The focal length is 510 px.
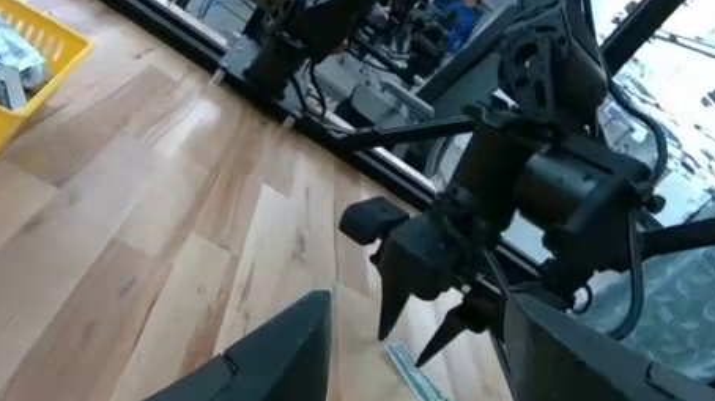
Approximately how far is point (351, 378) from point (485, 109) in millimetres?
230

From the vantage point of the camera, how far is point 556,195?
32.5cm

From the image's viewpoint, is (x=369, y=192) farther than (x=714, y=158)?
No

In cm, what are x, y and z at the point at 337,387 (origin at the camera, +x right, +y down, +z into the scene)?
(-1.4, 13.7, 36.6)

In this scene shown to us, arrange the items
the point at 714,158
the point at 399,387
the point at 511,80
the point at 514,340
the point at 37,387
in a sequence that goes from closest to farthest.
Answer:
the point at 514,340
the point at 37,387
the point at 511,80
the point at 399,387
the point at 714,158

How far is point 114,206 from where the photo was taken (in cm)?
37.5

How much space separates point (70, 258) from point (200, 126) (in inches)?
10.90

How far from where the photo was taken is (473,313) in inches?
15.34

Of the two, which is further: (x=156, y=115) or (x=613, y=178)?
(x=156, y=115)

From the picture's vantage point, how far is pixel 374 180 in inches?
30.49

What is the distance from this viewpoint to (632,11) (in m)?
0.664

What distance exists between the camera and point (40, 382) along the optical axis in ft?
0.789

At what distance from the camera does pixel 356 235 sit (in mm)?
427

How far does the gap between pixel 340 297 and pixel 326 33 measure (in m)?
0.363

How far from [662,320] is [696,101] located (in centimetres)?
226.3

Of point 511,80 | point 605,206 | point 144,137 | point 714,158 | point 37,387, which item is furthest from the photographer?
point 714,158

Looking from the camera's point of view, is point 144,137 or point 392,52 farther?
point 392,52

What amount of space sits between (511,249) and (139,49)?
0.635 metres

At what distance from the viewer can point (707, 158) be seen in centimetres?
351.0

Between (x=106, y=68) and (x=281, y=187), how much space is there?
21.2 centimetres

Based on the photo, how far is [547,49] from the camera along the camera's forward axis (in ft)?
1.157

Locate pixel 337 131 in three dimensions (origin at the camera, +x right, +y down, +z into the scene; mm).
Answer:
(-28, -100, 754)

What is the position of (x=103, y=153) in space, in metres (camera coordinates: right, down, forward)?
(-0.203, -0.037, 0.416)
